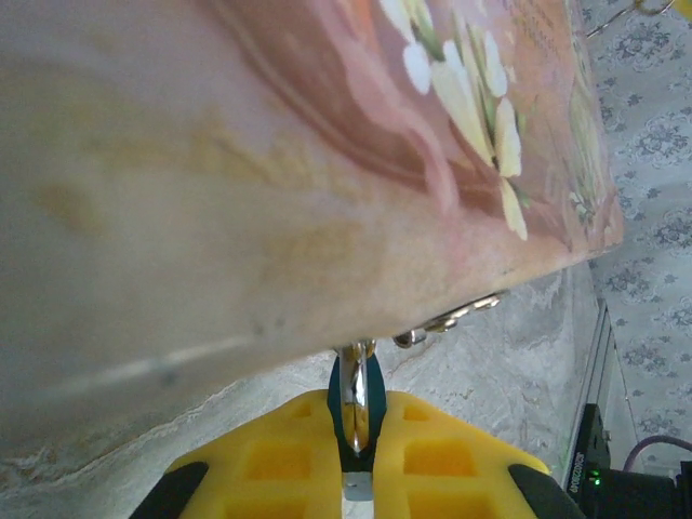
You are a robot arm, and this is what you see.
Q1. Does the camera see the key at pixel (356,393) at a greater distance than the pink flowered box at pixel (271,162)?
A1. Yes.

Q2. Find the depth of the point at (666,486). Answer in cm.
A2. Roughly 30.0 cm.

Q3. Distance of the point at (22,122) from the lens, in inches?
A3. Roughly 1.4 in.

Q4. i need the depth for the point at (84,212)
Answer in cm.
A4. Roughly 3.9 cm.

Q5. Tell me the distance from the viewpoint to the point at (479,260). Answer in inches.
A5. Roughly 3.3 in.

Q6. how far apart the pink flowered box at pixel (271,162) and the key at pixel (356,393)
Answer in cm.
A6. Roughly 4.2 cm.

